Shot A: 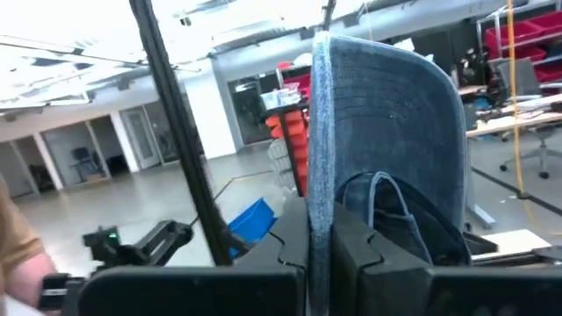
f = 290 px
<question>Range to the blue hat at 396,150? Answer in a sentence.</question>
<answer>The z-distance from the camera to the blue hat at 396,150 is 15 centimeters.</answer>
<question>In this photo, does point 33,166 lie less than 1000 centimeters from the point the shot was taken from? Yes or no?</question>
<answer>Yes.</answer>
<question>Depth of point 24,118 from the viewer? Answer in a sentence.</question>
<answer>From where the picture was taken, point 24,118 is about 508 centimeters away.</answer>
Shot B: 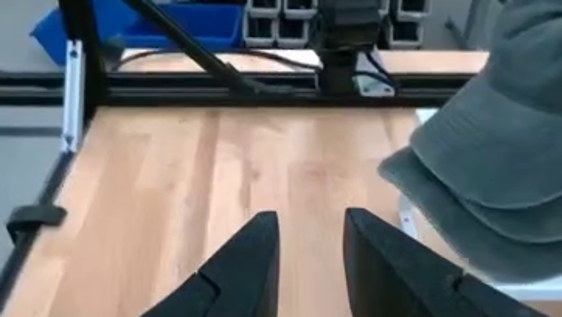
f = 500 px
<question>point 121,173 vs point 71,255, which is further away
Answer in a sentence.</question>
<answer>Comparing point 71,255 and point 121,173, the more distant object is point 121,173.</answer>
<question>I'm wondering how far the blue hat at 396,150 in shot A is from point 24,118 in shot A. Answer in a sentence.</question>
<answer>The distance from point 24,118 in shot A to the blue hat at 396,150 in shot A is 686 centimeters.</answer>
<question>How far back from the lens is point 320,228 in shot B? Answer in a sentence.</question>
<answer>Measured from the camera, point 320,228 in shot B is 56 centimeters away.</answer>
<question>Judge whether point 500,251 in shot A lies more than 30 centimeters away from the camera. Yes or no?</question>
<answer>Yes.</answer>
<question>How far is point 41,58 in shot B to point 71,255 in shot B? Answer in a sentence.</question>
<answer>The distance from point 41,58 in shot B to point 71,255 in shot B is 234 centimeters.</answer>
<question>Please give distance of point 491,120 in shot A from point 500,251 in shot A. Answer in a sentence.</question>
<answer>Point 491,120 in shot A and point 500,251 in shot A sit about 177 centimeters from each other.</answer>
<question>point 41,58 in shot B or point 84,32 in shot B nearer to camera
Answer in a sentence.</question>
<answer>Weighing point 41,58 in shot B against point 84,32 in shot B for camera distance, the nearer is point 84,32 in shot B.</answer>
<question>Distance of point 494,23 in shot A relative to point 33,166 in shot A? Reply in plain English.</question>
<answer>Straight-line distance, point 33,166 in shot A to point 494,23 in shot A: 800 centimeters.</answer>
